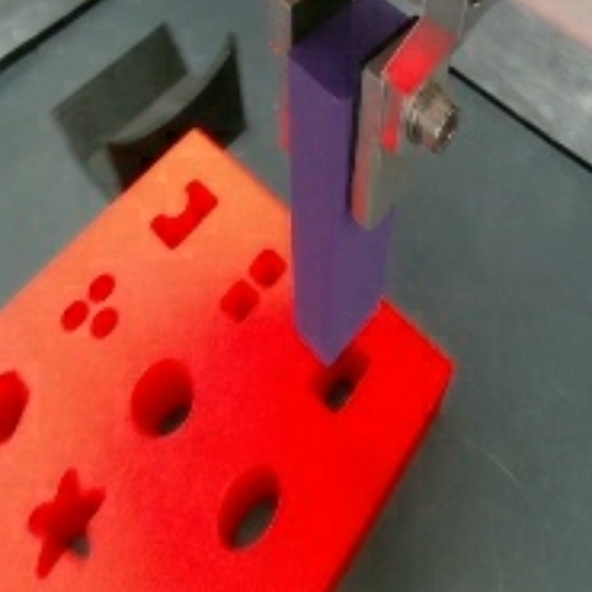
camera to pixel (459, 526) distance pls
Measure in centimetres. 30.1 centimetres
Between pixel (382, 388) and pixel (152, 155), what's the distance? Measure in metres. 0.215 metres
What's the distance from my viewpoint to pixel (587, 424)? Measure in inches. 12.7 inches
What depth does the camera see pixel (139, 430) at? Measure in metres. 0.285 metres
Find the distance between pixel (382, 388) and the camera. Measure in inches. 11.3 inches
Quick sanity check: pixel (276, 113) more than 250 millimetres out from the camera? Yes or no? yes
